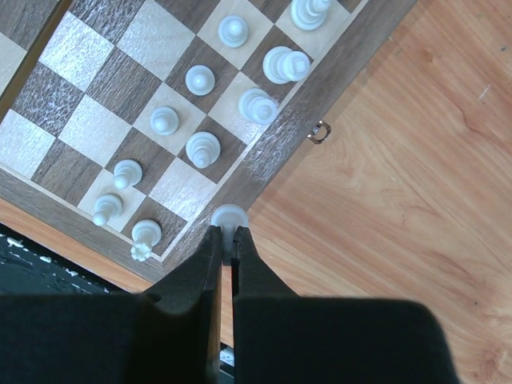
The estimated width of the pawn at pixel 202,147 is 1.9 cm.
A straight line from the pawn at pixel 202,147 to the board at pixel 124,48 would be 6.6 cm long.
